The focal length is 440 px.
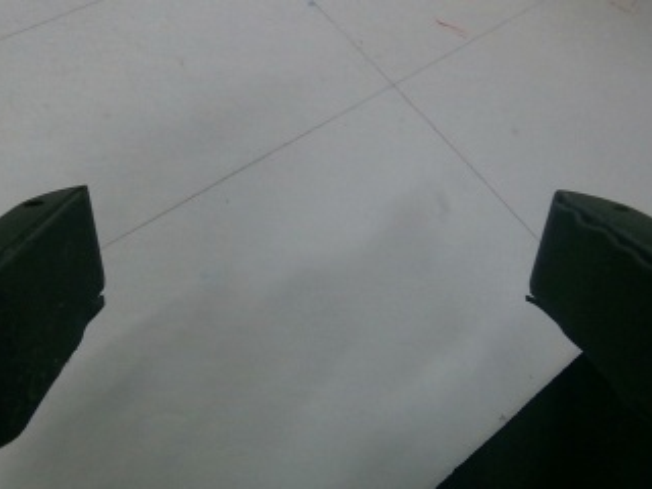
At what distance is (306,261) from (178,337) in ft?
0.143

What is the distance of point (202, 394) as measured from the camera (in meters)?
0.116

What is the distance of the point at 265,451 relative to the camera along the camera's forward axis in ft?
0.373

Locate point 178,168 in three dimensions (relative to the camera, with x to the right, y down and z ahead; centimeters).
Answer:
(-4.8, -2.5, 14.1)

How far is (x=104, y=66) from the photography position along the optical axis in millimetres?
151

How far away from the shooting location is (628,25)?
0.656 feet

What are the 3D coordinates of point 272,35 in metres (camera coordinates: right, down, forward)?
(-0.021, -0.080, 0.169)

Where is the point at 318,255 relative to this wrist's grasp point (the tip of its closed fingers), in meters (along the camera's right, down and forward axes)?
(0.002, 0.008, 0.030)

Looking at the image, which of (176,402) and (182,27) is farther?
(182,27)

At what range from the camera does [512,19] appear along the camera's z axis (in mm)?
192

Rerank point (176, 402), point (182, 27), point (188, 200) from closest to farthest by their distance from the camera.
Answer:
1. point (176, 402)
2. point (188, 200)
3. point (182, 27)

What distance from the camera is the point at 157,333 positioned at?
0.395 feet

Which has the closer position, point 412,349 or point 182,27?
point 412,349

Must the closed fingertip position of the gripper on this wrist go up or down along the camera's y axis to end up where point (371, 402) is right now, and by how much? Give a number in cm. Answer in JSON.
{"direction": "down", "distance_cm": 4.8}

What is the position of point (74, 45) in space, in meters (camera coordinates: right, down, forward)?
(-0.091, -0.072, 0.153)

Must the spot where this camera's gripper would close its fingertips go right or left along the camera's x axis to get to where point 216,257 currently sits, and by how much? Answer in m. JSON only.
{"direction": "left", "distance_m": 0.029}

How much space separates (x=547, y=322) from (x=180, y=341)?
11.0 centimetres

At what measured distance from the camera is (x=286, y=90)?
160mm

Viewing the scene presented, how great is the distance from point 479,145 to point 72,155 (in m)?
0.140

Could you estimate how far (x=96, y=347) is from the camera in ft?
0.381

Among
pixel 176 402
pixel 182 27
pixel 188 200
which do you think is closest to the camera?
pixel 176 402

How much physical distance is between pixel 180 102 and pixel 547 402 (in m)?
0.149

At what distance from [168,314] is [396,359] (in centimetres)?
6.6

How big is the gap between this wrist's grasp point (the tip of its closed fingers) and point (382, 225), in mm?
43

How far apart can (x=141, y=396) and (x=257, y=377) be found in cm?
3.1

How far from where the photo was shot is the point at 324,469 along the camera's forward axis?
11.4cm

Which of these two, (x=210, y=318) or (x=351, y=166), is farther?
(x=351, y=166)
